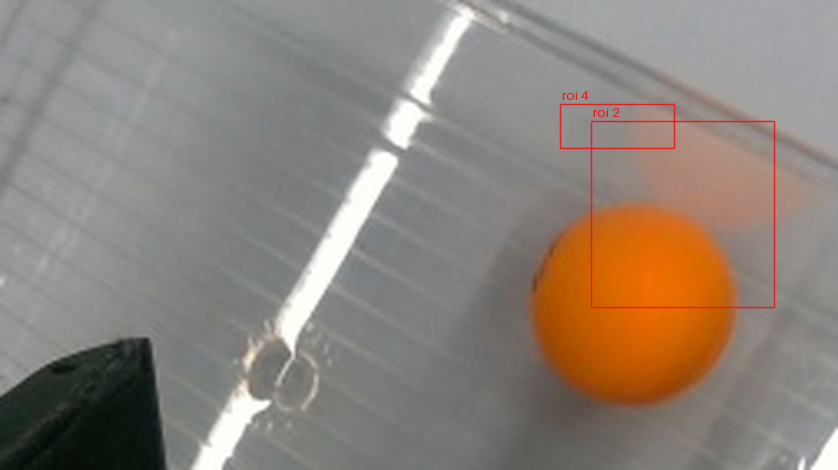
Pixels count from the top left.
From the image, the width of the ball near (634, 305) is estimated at four centimetres.
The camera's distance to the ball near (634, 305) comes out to thirteen centimetres.
